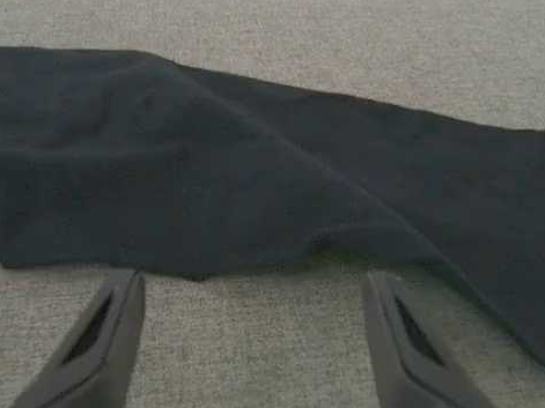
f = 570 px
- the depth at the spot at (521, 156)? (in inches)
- 8.1 inches
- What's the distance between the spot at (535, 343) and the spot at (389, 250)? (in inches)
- 1.8 inches
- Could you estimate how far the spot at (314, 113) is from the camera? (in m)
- 0.212 meters
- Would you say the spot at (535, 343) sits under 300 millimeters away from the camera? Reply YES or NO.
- YES
